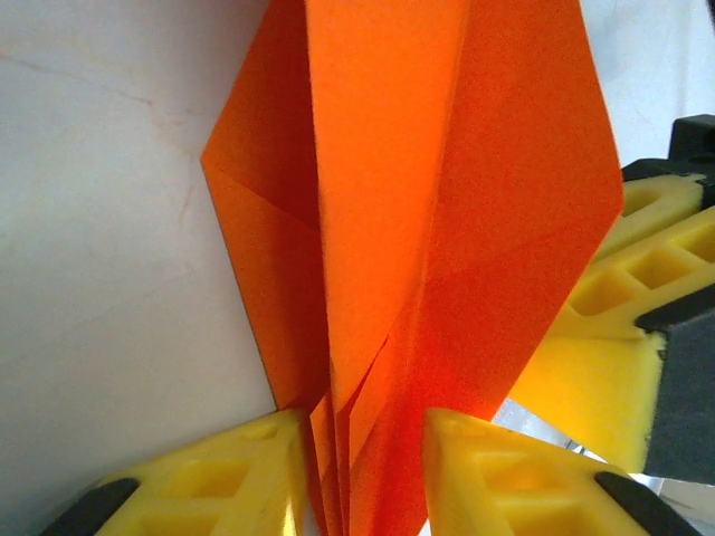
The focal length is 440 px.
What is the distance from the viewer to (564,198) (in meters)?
0.077

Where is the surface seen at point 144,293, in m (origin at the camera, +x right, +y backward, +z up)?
(-0.033, -0.067, -0.004)

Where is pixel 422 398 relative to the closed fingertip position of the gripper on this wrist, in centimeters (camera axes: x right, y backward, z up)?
(1.3, -0.3, 0.6)

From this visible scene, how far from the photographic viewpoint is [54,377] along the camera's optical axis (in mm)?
61

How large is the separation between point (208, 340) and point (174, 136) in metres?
0.034

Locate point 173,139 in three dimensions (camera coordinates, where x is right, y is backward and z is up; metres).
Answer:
(-0.028, -0.066, 0.019)

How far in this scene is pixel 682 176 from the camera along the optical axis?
0.345 feet

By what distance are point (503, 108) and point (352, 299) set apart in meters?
0.044

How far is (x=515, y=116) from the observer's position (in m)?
0.078

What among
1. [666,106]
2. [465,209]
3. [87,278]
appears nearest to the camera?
[87,278]

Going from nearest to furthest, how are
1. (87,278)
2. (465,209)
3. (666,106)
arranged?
(87,278) → (465,209) → (666,106)

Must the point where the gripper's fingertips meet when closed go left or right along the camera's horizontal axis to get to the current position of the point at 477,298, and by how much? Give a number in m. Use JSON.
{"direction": "right", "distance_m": 0.022}

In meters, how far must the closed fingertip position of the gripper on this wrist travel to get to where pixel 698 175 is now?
0.099

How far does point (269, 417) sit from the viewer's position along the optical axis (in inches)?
3.34

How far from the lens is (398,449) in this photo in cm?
10.0

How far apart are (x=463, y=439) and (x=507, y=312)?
2.6cm

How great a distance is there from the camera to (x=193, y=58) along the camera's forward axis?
6.5 cm

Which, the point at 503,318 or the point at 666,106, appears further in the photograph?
the point at 666,106

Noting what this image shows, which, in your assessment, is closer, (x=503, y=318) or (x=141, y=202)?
(x=141, y=202)

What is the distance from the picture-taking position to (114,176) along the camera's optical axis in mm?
61

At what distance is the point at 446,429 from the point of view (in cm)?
7.9

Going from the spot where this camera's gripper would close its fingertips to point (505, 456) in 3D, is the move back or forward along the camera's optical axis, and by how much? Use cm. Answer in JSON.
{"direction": "back", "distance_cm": 2.3}

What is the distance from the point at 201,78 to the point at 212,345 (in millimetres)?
44

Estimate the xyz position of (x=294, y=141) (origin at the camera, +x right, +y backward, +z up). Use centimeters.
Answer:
(-1.0, -7.1, 2.0)

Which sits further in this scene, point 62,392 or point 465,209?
point 465,209

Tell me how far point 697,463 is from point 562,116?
7.3 centimetres
